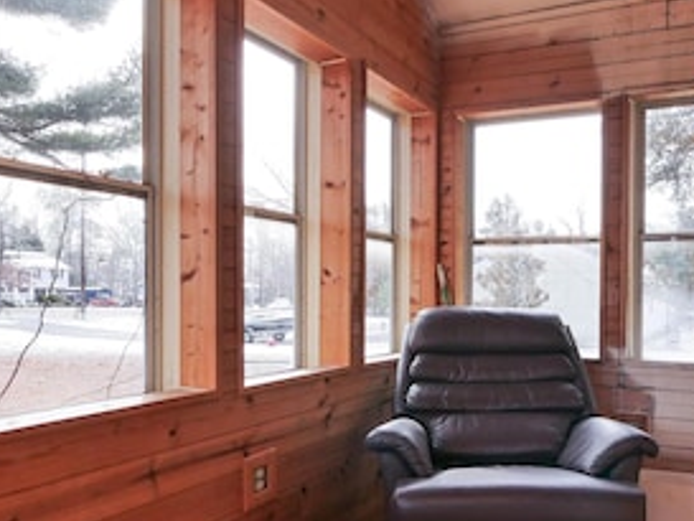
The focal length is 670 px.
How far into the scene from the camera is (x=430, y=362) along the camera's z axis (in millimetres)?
2849

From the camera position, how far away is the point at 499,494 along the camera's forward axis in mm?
2053

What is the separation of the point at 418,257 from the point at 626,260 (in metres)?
1.08

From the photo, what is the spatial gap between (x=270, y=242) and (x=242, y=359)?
2.00 feet

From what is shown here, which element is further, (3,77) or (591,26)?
(591,26)

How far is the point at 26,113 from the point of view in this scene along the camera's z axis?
184cm

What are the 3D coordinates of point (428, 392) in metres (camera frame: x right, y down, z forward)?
(0.36, 0.56, 2.78)

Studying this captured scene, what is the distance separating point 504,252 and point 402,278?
58 centimetres

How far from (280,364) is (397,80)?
1.49m

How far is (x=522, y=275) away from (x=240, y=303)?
1.86m

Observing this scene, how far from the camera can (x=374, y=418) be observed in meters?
3.02

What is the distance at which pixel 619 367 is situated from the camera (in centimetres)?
312

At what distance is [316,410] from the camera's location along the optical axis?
261 centimetres

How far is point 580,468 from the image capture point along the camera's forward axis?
2302mm

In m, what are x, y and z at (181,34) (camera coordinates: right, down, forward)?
(-0.48, -0.68, 2.23)

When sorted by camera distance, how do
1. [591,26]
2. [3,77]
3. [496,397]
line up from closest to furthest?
1. [3,77]
2. [496,397]
3. [591,26]

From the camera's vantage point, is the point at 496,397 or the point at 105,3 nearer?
the point at 105,3

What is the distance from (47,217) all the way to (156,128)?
1.55 ft

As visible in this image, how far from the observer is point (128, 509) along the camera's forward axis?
182cm

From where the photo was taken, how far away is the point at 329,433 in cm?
268

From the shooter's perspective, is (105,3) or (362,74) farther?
(362,74)

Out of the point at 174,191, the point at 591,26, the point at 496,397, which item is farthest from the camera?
the point at 591,26

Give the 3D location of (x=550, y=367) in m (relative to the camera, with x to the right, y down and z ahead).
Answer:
(0.90, 0.47, 2.80)
